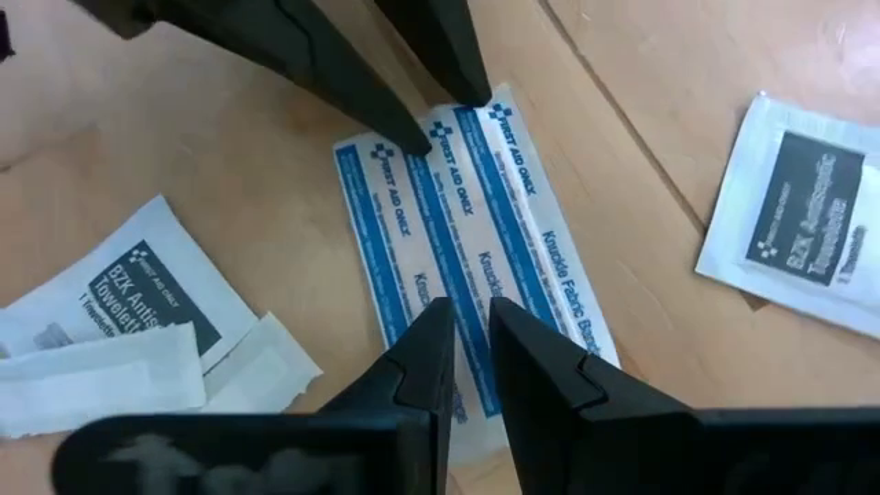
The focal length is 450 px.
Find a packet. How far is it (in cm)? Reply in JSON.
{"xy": [792, 246], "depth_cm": 11.3}
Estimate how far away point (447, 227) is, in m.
0.121
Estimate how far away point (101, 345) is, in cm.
12.0
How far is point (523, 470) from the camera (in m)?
0.082
